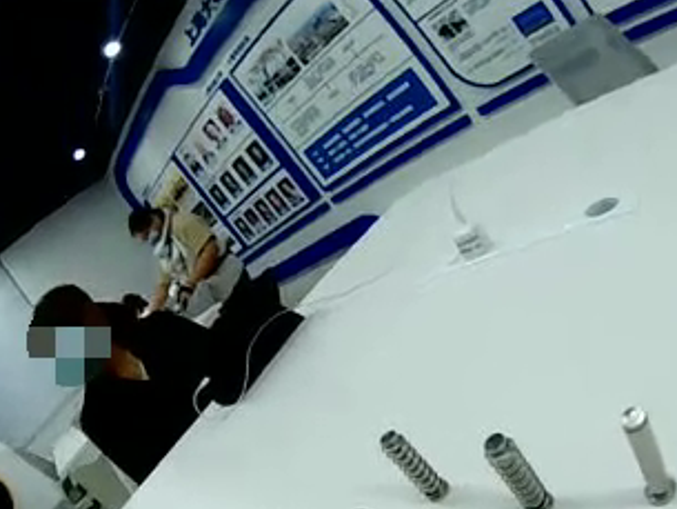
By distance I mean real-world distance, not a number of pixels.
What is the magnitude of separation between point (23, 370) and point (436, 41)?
14.408ft

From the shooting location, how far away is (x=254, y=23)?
2.621 meters

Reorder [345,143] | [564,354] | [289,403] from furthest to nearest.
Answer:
[345,143] > [289,403] > [564,354]

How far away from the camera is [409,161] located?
105.69 inches

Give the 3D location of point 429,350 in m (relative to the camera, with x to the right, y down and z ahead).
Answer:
(0.090, 0.093, 0.447)

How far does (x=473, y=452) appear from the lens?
0.280 meters

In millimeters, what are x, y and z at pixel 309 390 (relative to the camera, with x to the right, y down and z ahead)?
(-37, 169, 566)

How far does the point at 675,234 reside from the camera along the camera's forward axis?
0.318m

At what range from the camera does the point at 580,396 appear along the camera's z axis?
0.254m

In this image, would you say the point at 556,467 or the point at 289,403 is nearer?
the point at 556,467

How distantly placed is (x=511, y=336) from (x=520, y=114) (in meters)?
2.071

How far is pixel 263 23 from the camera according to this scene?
2.590 meters

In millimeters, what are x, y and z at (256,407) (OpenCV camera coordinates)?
(-120, 218, 639)

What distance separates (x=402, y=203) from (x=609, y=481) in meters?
1.087

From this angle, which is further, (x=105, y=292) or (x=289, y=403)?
(x=105, y=292)

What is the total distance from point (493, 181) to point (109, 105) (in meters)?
4.164

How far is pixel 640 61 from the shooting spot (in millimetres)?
1201

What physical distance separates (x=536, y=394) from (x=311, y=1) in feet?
8.425

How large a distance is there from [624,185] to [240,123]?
120.02 inches

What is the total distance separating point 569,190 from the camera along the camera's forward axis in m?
0.553

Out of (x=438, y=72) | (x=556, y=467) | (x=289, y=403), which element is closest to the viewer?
(x=556, y=467)

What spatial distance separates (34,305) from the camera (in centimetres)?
395.0

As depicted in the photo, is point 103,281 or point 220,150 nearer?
point 220,150
